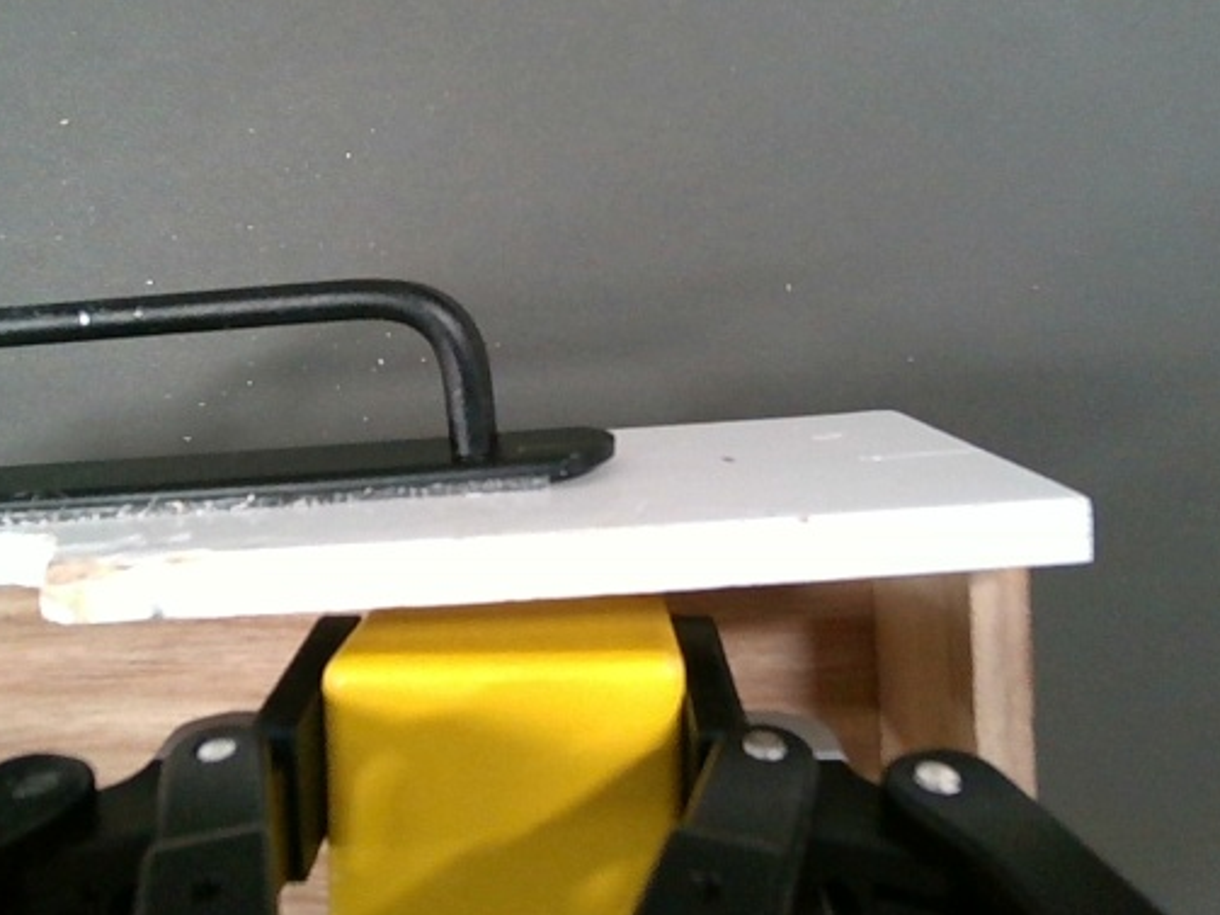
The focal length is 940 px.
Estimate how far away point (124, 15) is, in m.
0.300
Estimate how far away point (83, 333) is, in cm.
15.8
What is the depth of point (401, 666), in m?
0.126
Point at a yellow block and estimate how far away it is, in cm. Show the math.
Pixel: (500, 756)
Endpoints: (328, 772), (680, 760)
Span in pixels = √((680 − 328)² + (772 − 760)²) = 352 px
Actual span ≈ 4.7 cm
Depth = focal length × actual span ÷ span in pixels = 940 × 4.7 ÷ 352 = 12.6 cm
